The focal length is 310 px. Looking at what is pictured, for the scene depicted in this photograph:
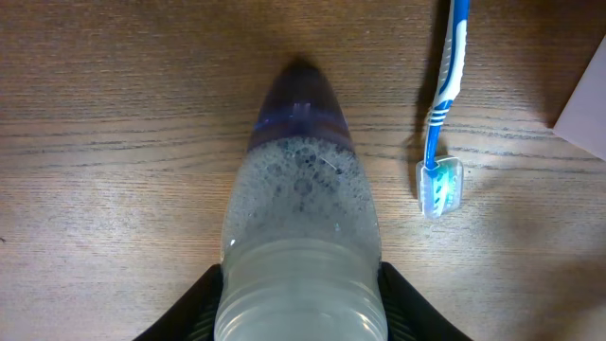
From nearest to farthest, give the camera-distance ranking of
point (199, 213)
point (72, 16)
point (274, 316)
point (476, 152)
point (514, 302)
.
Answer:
point (274, 316)
point (72, 16)
point (476, 152)
point (199, 213)
point (514, 302)

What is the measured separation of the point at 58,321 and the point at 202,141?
22.9 centimetres

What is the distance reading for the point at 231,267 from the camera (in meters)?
0.077

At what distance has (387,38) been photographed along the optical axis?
0.504ft

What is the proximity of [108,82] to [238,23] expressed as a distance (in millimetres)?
79

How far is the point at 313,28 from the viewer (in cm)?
15.2

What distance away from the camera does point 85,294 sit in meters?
0.248

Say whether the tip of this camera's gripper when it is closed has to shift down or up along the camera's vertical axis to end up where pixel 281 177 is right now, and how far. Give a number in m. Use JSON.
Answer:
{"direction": "up", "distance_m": 0.032}

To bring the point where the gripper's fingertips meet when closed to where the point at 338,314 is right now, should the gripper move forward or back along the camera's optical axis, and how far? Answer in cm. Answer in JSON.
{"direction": "back", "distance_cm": 3.2}

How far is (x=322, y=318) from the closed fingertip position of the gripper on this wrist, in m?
0.033

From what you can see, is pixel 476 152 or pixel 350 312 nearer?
pixel 350 312

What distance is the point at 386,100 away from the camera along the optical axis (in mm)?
169

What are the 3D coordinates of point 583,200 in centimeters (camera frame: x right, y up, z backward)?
(18.3, -1.9, -19.9)

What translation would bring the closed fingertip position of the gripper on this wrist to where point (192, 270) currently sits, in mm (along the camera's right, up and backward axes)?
(-84, -42, -137)

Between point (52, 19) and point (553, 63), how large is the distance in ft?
0.836

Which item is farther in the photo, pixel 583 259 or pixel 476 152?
pixel 583 259

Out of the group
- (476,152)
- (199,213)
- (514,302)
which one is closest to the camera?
(476,152)

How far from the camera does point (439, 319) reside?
0.199ft

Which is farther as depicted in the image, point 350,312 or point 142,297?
point 142,297

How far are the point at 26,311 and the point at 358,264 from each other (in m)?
0.325

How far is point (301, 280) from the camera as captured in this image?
66mm

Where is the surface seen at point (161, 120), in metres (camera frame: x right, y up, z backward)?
(-0.082, 0.029, -0.175)

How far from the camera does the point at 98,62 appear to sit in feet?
0.526

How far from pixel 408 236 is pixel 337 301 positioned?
0.541 feet

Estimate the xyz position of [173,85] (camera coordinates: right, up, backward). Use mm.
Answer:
(-71, 46, -166)

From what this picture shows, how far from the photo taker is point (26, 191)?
200 millimetres

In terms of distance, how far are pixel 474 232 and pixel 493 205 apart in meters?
0.024
